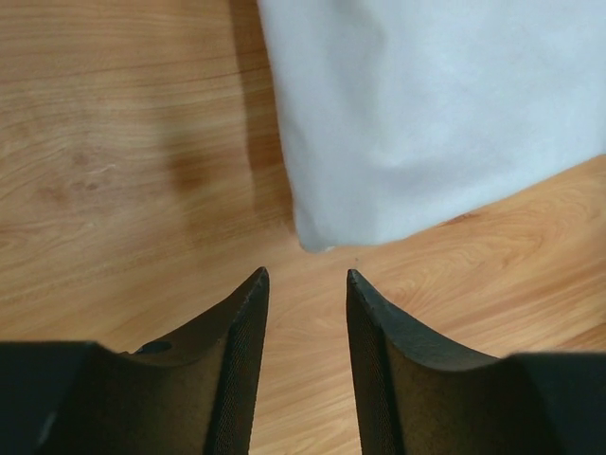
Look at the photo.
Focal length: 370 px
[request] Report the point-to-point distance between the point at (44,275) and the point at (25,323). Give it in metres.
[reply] 0.025 m
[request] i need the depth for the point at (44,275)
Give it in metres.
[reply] 0.156 m
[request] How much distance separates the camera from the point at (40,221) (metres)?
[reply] 0.149 m
